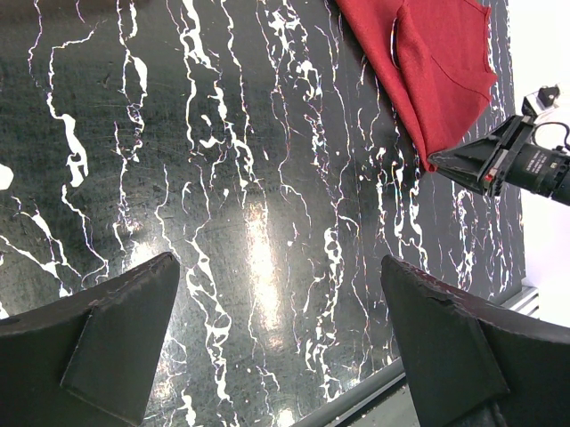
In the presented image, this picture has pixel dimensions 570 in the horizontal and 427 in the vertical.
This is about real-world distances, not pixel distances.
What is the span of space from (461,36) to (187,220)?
0.571m

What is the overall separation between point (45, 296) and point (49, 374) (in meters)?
0.219

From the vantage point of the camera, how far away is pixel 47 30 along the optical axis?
24.4 centimetres

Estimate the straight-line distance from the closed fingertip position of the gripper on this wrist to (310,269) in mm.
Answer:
244

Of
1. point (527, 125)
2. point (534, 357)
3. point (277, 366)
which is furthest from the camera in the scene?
point (527, 125)

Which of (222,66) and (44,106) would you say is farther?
(222,66)

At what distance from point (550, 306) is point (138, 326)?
3.143ft

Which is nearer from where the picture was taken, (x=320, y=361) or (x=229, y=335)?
(x=229, y=335)

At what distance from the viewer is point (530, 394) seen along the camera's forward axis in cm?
6.3

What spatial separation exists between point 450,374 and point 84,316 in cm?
9.2

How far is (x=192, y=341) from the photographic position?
12.09 inches

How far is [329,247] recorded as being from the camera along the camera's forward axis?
405mm

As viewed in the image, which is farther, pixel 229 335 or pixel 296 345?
pixel 296 345

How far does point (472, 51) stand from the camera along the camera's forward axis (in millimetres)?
611

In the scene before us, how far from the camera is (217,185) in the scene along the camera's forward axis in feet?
1.055

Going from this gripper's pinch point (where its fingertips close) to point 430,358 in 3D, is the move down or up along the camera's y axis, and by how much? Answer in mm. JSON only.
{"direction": "down", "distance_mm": 23}

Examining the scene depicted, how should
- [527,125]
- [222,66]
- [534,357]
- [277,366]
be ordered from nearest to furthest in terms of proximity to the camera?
1. [534,357]
2. [222,66]
3. [277,366]
4. [527,125]

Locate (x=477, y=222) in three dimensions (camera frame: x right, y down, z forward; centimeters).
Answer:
(34.6, 1.1, 62.2)

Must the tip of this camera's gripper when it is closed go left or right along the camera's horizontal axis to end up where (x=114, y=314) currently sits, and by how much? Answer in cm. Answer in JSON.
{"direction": "left", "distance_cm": 4.3}

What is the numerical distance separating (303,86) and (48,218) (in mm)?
275

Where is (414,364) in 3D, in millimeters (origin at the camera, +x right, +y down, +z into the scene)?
(42, 48, 113)

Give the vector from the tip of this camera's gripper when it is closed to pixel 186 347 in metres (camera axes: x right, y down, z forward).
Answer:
(-0.086, 0.095, 0.154)

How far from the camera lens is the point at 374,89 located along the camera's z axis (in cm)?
45.4

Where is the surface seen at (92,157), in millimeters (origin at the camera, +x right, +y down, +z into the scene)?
(-147, -45, 260)

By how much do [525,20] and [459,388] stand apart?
910 mm

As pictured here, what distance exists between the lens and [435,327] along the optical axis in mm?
100

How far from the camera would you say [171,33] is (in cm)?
29.6
